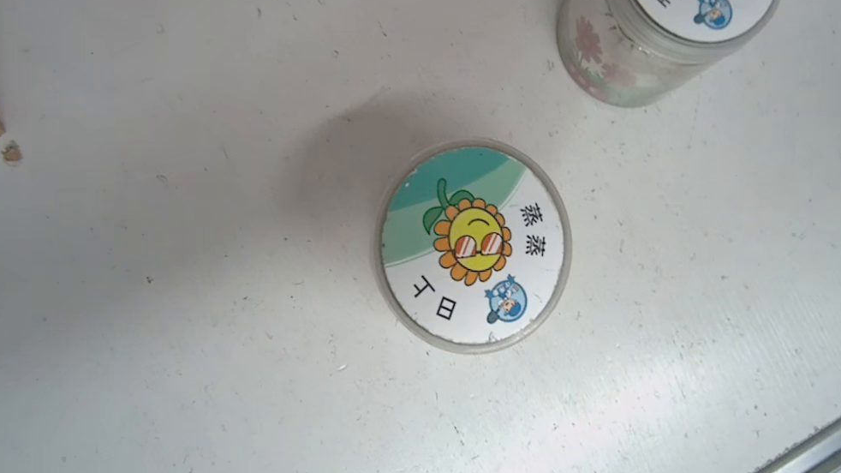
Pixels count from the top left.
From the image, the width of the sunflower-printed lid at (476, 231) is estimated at 7.8 centimetres.
